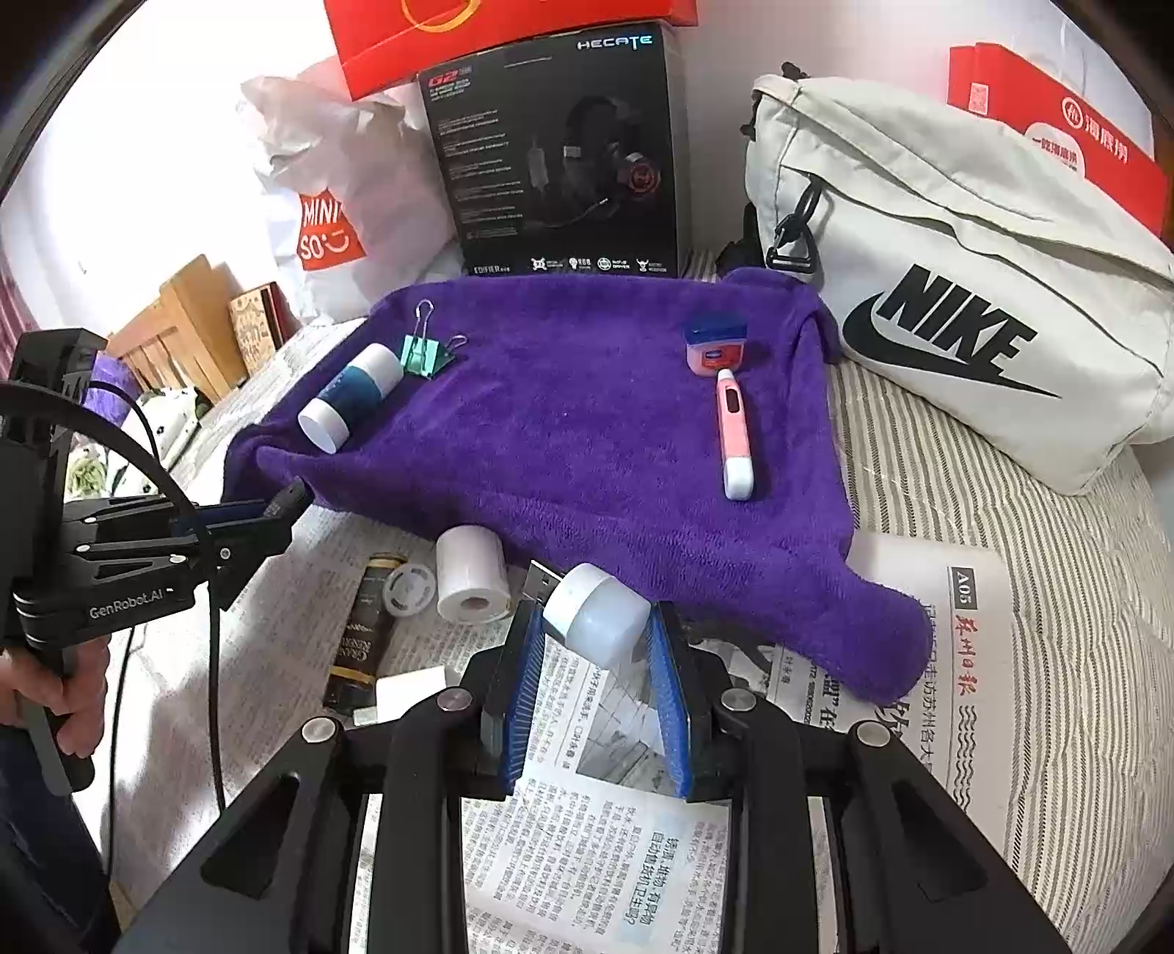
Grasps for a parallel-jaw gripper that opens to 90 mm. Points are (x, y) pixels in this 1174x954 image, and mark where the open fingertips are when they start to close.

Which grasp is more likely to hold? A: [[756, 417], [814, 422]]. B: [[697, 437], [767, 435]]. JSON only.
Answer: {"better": "B", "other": "misses"}

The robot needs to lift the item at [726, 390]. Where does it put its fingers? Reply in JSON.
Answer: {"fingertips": [[698, 430], [763, 431]]}

